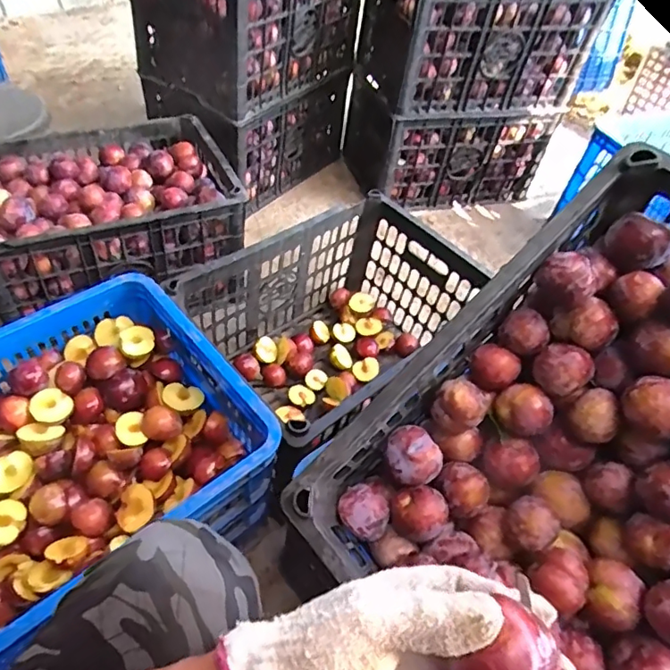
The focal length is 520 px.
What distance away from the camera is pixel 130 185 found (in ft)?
3.453

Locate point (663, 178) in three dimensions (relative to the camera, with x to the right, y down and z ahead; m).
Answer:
(0.309, -0.149, 0.514)

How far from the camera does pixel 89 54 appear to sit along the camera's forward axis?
1.969 metres

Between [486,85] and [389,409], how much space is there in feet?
3.736

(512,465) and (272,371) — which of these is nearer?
(512,465)

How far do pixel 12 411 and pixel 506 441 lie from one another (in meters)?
0.624

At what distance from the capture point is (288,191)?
61.41 inches

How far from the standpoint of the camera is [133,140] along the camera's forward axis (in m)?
1.146

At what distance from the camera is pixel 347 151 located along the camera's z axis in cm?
165.3

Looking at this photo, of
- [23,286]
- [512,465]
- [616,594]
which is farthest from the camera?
[23,286]

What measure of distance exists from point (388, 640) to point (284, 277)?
810mm

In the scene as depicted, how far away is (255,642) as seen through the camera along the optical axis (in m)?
0.280

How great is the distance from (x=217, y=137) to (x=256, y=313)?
1.461ft

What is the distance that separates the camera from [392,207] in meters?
1.067

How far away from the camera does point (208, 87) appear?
1401mm

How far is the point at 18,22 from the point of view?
1.957 meters

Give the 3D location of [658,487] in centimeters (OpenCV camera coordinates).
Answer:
(28.9, 13.6, 49.2)

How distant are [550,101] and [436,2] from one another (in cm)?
46.6

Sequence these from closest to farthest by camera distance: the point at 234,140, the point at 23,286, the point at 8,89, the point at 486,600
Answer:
the point at 486,600 → the point at 23,286 → the point at 234,140 → the point at 8,89

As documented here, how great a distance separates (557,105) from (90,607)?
5.136 ft

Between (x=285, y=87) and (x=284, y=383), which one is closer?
(x=284, y=383)

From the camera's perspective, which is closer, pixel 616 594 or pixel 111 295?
pixel 616 594

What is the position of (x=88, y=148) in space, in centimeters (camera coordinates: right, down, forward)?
(-54.3, -41.1, 109.3)
